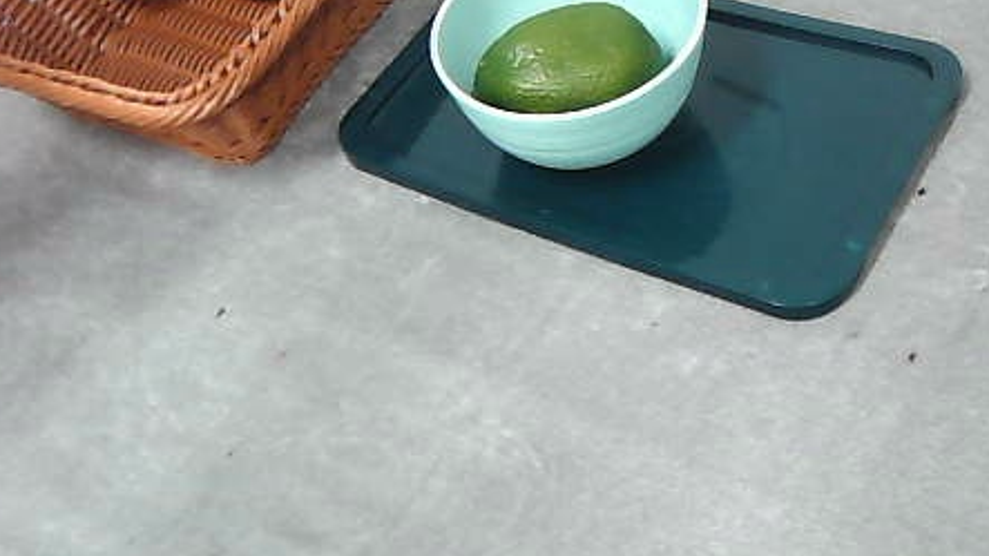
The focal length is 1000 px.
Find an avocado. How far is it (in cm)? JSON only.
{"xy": [565, 59], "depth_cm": 42.9}
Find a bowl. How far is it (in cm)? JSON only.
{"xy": [588, 139], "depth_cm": 41.6}
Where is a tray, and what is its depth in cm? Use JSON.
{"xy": [809, 157], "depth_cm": 44.3}
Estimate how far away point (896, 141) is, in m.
0.439
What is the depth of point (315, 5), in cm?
46.4
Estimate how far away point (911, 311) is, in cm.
39.7
